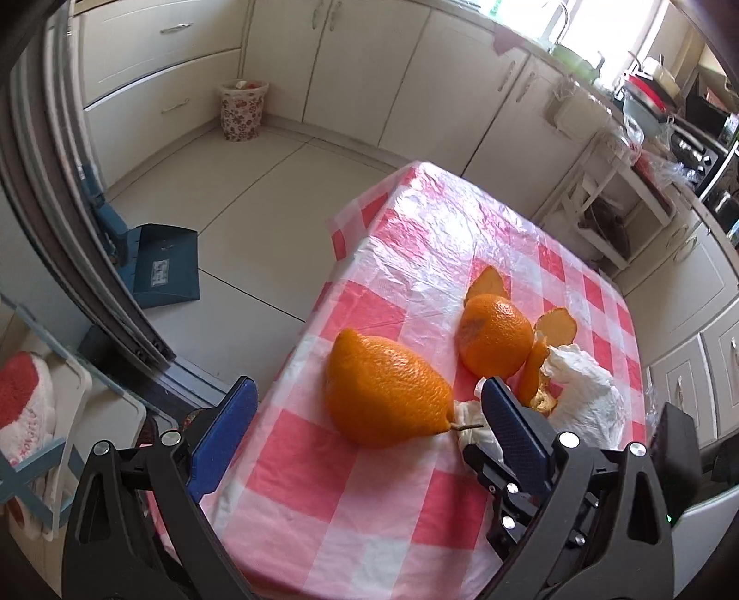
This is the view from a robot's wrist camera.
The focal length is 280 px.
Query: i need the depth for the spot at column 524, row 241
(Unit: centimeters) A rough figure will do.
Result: It's about 36 cm away.
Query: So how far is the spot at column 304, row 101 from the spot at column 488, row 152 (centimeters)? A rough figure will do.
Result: Around 80 cm, point to point.
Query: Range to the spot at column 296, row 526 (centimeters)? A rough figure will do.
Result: The spot at column 296, row 526 sits about 12 cm away.
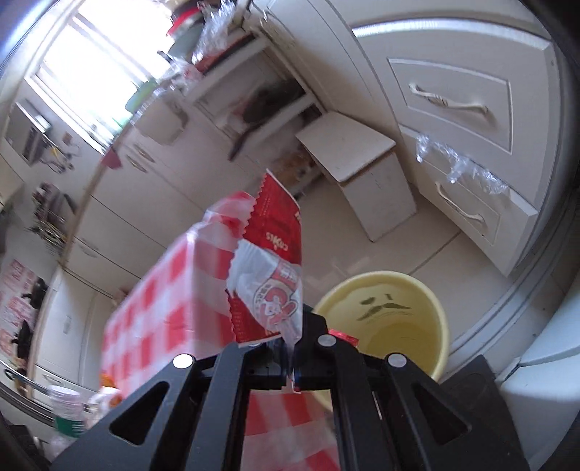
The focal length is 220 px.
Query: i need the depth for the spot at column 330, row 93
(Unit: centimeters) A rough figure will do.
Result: It's about 57 cm away.
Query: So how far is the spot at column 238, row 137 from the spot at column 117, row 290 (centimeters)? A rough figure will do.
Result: Around 139 cm, point to point.
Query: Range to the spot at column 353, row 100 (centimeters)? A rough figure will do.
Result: The spot at column 353, row 100 sits about 49 cm away.
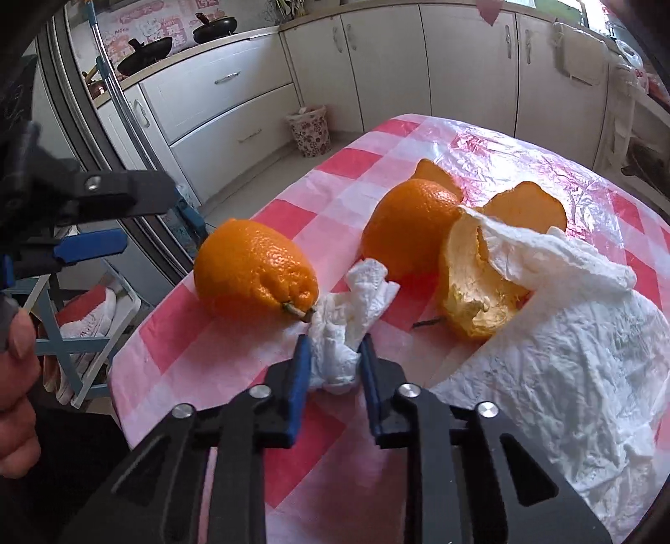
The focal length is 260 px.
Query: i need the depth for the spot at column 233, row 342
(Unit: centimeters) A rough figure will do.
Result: It's about 14 cm away.
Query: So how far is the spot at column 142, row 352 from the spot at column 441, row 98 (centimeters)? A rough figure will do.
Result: Around 118 cm, point to point.
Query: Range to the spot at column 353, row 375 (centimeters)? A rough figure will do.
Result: The spot at column 353, row 375 sits about 11 cm away.
